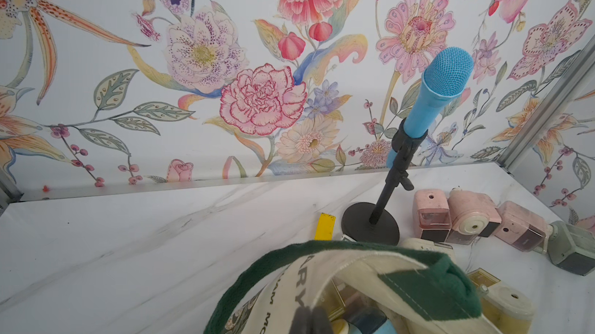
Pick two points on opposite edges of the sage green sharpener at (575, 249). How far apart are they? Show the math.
Real span ~ 8.4 cm
Opposite edges: (567, 271), (583, 229)
Apparent span = sqrt((583 - 567)**2 + (271 - 229)**2) = 45 px
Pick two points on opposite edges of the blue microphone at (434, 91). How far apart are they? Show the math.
Real span ~ 3.9 cm
Opposite edges: (421, 80), (448, 102)
Apparent span = sqrt((448 - 421)**2 + (102 - 80)**2) = 35 px
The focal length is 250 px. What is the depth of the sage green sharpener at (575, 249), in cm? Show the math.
Depth = focal length * real span / apparent span = 250 * 8.4 / 45 = 46.7 cm
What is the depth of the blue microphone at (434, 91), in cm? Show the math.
Depth = focal length * real span / apparent span = 250 * 3.9 / 35 = 27.9 cm
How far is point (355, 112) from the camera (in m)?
0.51
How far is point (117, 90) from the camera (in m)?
0.37
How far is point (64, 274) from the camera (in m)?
0.34
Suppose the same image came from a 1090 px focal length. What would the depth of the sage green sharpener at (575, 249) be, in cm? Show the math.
Depth = focal length * real span / apparent span = 1090 * 8.4 / 45 = 203.5 cm
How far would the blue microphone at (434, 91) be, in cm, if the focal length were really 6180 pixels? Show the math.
Depth = focal length * real span / apparent span = 6180 * 3.9 / 35 = 688.6 cm
